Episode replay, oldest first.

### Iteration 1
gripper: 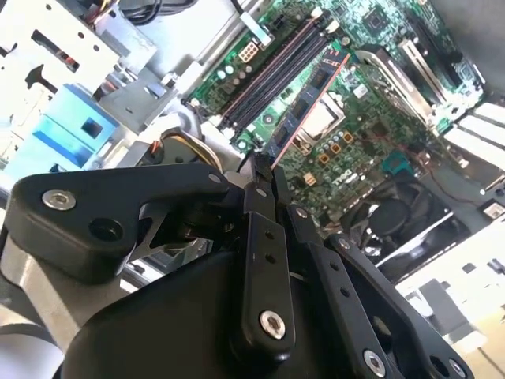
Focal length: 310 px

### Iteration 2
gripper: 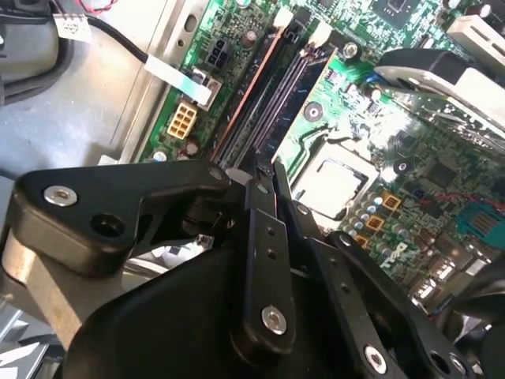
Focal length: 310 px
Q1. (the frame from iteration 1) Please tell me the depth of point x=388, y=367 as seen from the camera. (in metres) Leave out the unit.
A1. 0.065

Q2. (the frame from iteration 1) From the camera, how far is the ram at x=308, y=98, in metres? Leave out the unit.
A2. 0.155

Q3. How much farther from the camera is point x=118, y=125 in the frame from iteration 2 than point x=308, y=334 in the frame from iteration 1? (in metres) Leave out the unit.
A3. 0.125

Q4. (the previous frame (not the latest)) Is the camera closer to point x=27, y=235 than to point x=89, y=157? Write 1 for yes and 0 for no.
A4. 1

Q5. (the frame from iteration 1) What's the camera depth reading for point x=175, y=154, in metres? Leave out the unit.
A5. 0.384

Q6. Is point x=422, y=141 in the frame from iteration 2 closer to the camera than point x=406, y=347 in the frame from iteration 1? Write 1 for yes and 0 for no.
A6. 0

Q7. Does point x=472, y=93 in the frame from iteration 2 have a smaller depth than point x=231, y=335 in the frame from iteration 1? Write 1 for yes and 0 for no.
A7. 0

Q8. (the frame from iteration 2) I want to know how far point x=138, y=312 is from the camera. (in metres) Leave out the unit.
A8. 0.059

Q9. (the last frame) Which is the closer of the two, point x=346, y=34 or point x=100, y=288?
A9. point x=100, y=288

